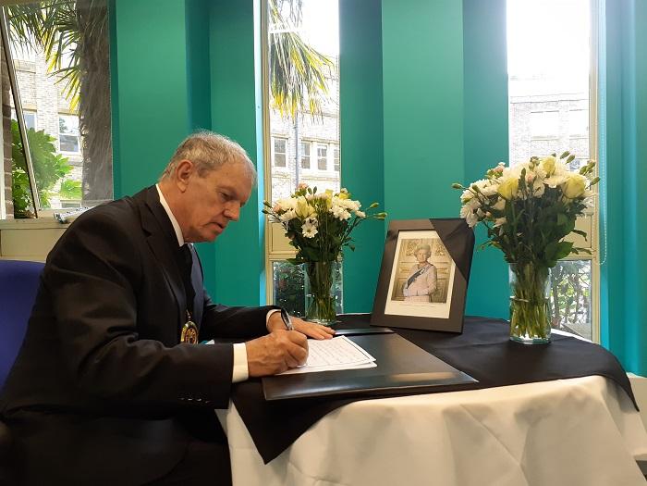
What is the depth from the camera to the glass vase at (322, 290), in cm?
154.5
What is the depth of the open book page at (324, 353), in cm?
105.2
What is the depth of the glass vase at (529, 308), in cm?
118.7
